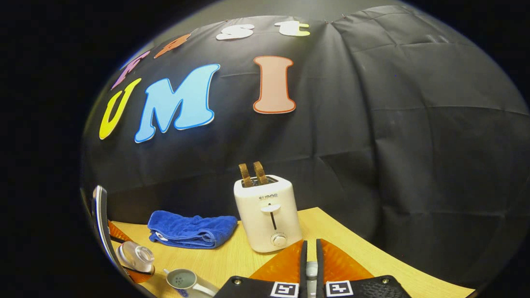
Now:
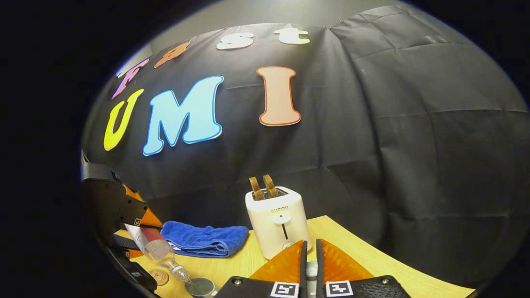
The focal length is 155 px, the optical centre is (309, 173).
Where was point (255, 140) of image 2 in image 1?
[247, 127]
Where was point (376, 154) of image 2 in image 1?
[371, 146]
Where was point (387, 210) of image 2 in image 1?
[380, 203]
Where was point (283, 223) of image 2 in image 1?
[271, 212]
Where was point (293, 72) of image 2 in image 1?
[290, 62]
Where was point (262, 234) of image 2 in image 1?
[249, 223]
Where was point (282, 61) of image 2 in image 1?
[280, 51]
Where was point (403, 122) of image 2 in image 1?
[399, 115]
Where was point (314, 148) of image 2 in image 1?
[307, 137]
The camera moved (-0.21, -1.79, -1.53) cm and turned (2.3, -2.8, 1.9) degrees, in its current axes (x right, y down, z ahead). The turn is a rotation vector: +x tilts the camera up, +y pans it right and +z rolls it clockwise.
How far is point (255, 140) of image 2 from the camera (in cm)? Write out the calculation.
Same point in image 1: (247, 127)
Lens distortion: too large to triangulate
Estimated depth ≈ 49.2 cm
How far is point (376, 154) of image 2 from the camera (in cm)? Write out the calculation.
Same point in image 1: (371, 146)
Lens distortion: too large to triangulate
Estimated depth ≈ 49.9 cm
